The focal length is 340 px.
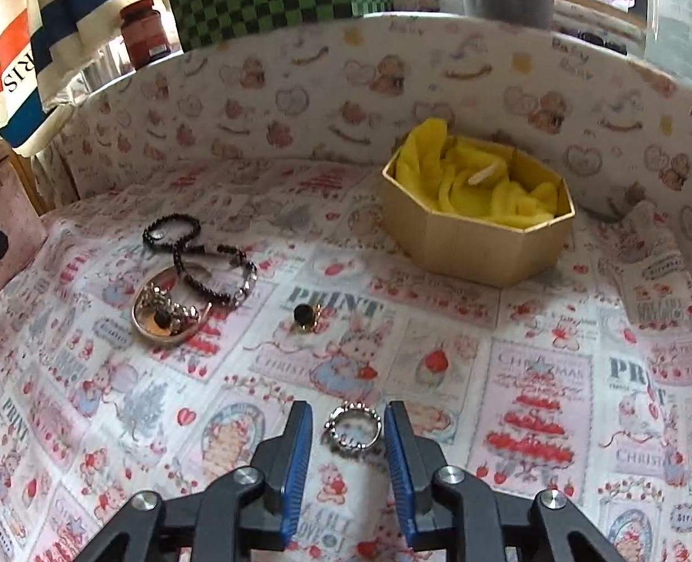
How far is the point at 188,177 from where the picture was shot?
1.133 feet

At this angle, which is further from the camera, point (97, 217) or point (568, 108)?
point (97, 217)

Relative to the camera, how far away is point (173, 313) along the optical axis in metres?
0.18

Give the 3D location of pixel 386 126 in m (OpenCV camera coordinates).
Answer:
(0.035, -0.137, 0.278)

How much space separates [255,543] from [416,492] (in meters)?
0.04

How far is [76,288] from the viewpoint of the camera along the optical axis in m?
0.21

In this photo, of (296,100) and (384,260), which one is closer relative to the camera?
(384,260)

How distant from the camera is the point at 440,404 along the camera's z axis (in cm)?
13.0

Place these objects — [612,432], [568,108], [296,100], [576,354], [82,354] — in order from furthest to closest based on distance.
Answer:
[296,100] > [568,108] > [82,354] > [576,354] > [612,432]

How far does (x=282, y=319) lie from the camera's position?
175 millimetres

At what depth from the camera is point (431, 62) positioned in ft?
0.73

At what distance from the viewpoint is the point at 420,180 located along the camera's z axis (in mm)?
222

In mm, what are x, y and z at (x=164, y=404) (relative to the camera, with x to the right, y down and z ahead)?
(-87, 57, 139)

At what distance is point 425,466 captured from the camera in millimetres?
76

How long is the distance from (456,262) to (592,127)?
17.9 centimetres

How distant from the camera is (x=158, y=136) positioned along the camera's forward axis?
366 millimetres

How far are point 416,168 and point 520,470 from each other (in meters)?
0.19

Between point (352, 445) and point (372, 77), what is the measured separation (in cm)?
26.8

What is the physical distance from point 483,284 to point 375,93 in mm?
185

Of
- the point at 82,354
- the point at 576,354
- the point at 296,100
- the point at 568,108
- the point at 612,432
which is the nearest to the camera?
the point at 612,432

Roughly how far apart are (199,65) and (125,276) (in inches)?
9.09

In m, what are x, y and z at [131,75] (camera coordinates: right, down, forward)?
(-0.262, -0.267, 0.307)

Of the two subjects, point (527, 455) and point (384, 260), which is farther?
point (384, 260)
